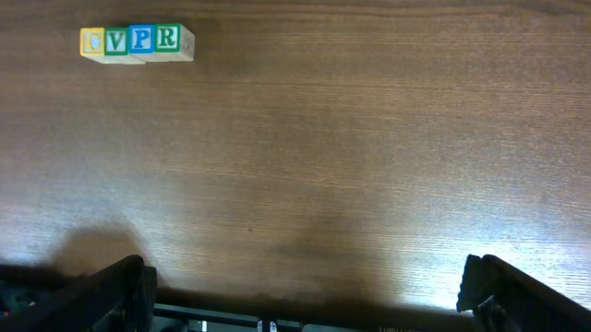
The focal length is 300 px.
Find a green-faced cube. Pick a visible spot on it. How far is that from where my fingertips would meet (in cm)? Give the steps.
Where the fingertips would meet: at (292, 274), depth ≈ 9.5 cm
Green-faced cube: at (175, 38), depth ≈ 31.8 cm
Ahead = object depth − fingertip depth = 31.8 − 9.5 = 22.3 cm
Right of the fingertips ≈ -12.5 cm
Down from the fingertips ≈ -17.0 cm
Total distance = √(ahead² + right² + down²) = √(22.3² + (-12.5)² + (-17.0)²) = 30.7 cm
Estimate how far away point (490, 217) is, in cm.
30.0
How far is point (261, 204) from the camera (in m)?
0.336
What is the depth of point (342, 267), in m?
0.325
